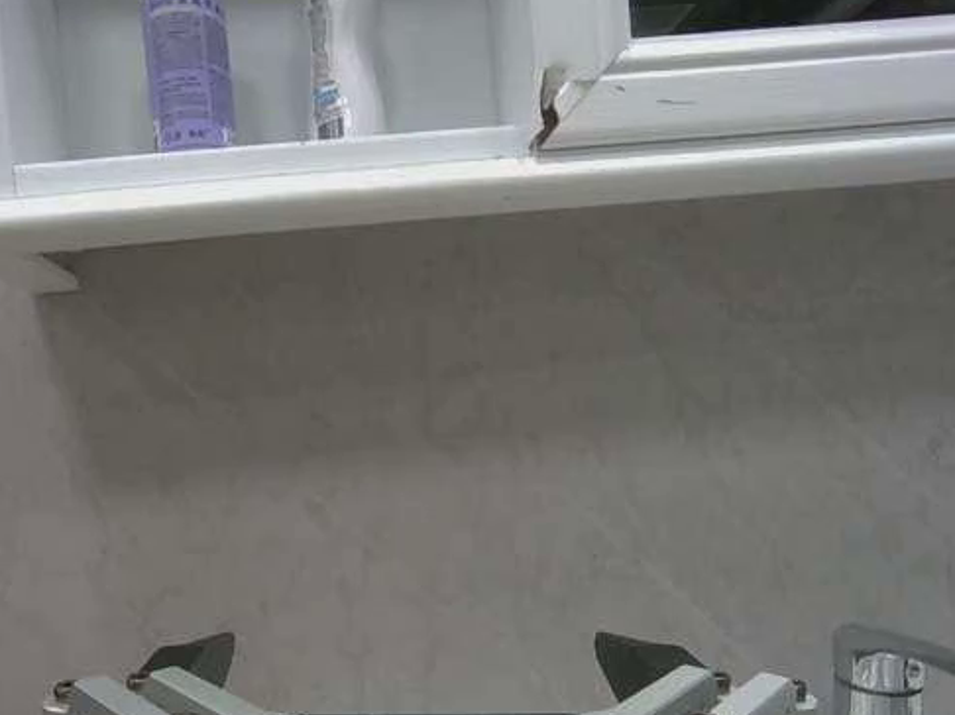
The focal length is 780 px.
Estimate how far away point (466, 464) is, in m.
0.498
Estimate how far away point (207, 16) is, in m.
0.406
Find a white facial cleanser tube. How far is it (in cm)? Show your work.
Location: (344, 91)
Edges: (313, 64), (374, 60)
Apparent size = √((374 − 313)² + (64 − 60)²) = 61 px
Actual size ≈ 3.5 cm
Depth = focal length × actual size ÷ apparent size = 780 × 3.5 ÷ 61 = 44.8 cm
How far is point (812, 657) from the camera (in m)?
0.512
